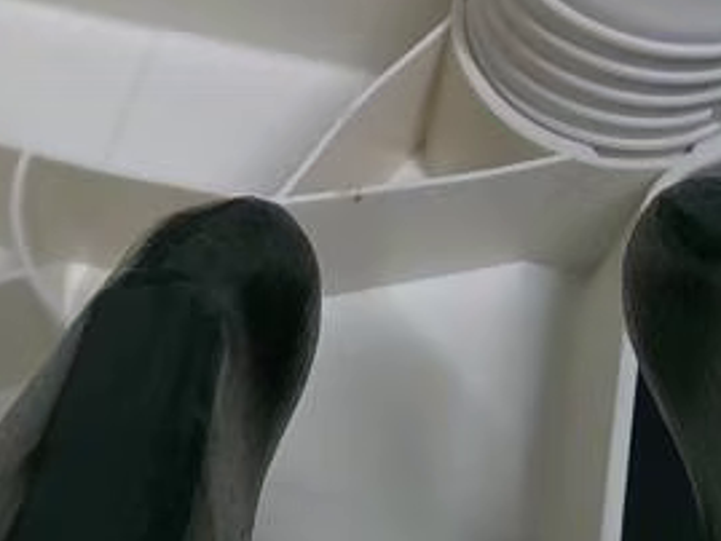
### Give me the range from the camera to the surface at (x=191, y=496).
Roughly 63 mm.

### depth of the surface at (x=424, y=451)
172 mm, roughly.

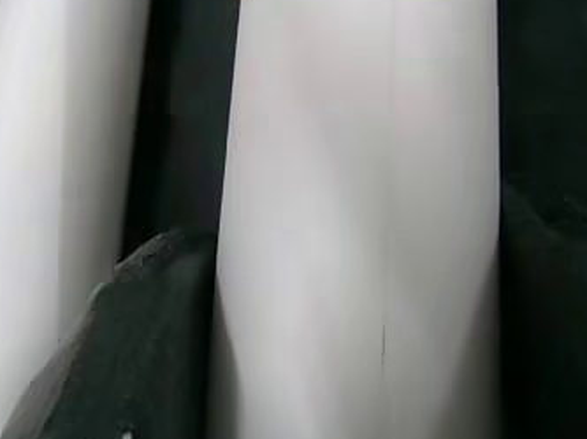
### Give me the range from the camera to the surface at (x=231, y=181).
Roughly 88 mm.

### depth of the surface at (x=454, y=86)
81 mm, roughly.

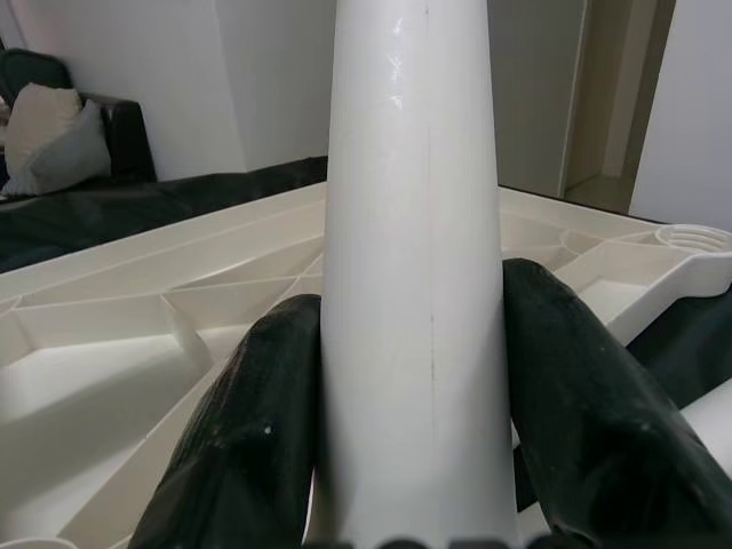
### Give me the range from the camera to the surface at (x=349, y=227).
Roughly 79 mm.

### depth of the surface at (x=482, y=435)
72 mm, roughly.

